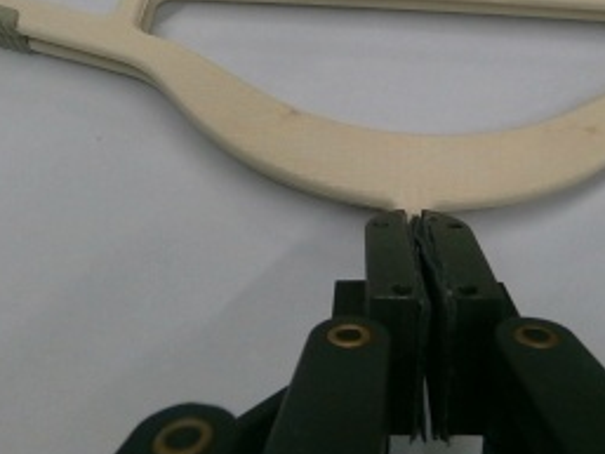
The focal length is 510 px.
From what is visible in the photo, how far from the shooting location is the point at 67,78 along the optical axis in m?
0.141

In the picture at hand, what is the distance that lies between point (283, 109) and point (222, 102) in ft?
0.068

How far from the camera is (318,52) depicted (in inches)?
5.51

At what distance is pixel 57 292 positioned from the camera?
11.5 cm

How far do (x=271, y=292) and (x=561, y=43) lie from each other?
10.6cm

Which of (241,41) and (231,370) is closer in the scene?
(231,370)

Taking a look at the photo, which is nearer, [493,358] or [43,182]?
[493,358]

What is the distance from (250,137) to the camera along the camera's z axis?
0.401ft

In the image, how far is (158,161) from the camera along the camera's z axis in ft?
0.419

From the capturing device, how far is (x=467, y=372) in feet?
0.235

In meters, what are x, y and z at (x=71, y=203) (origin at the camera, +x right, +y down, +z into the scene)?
(-0.053, -0.005, 0.124)

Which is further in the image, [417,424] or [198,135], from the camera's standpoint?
[198,135]

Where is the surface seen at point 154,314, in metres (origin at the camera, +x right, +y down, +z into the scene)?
(-0.031, 0.018, 0.111)

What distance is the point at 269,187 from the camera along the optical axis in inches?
4.81

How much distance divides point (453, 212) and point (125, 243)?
0.072m

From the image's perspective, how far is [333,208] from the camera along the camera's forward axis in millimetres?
104

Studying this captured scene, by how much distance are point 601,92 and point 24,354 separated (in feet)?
0.494

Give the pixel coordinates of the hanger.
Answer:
(427,161)
